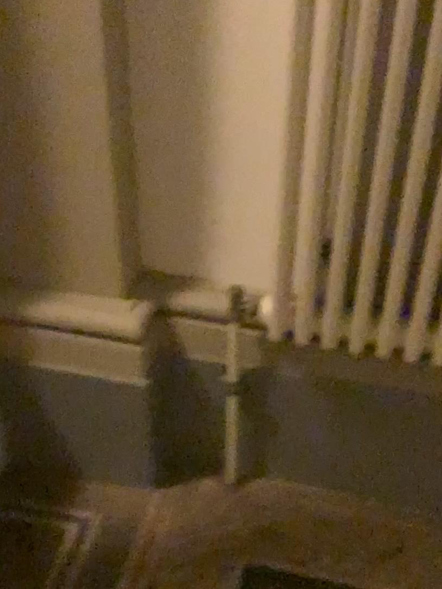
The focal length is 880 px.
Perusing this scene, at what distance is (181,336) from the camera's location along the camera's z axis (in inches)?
64.9

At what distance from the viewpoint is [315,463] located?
1.74 metres

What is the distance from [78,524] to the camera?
1.69 meters

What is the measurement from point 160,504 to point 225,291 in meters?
0.46

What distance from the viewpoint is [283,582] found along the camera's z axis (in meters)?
1.59

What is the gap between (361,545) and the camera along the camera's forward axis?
166 centimetres

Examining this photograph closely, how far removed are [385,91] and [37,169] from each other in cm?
58

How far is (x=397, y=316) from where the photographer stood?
57.5 inches

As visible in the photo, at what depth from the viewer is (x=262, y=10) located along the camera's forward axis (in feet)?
4.31

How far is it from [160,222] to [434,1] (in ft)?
2.02

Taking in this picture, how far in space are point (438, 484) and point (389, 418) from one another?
19cm

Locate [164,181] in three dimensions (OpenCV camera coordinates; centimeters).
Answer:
(-10, -19, 152)

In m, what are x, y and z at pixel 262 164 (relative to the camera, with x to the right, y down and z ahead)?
(0.07, -0.21, 1.46)

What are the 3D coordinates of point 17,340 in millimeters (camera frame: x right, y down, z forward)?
(-374, 85, 1613)

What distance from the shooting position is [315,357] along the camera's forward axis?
5.18ft

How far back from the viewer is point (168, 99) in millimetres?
1435
